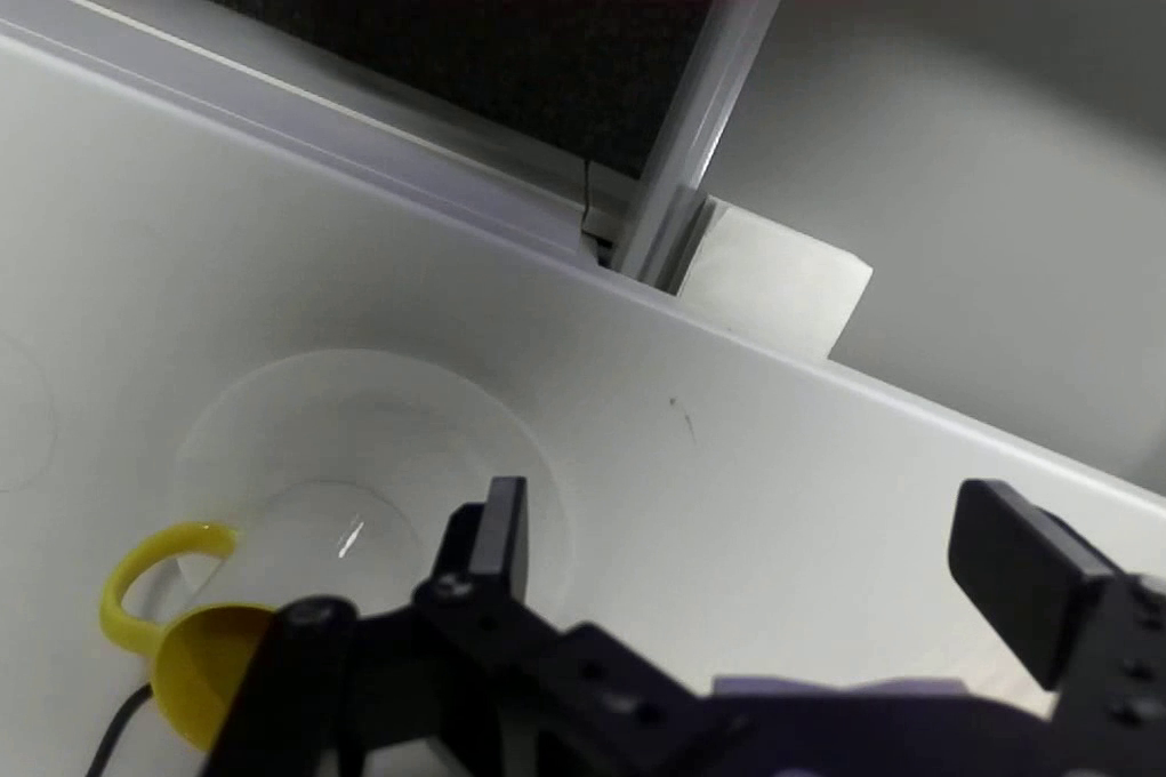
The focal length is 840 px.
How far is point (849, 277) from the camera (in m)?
0.51
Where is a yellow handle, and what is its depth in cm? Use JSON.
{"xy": [190, 538], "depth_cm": 37.1}
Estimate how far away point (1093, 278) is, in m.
0.56
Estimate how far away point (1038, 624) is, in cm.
13.7
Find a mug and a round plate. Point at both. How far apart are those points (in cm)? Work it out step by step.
Mug: at (327, 544), depth: about 34.2 cm
Round plate: at (362, 418), depth: about 36.4 cm
Difference across the image: about 5.2 cm
Depth difference = 36.4 - 34.2 = 2.2 cm
Total distance = sqrt(difference across the image^2 + depth difference^2) = sqrt(5.2^2 + 2.2^2) = 5.6 cm
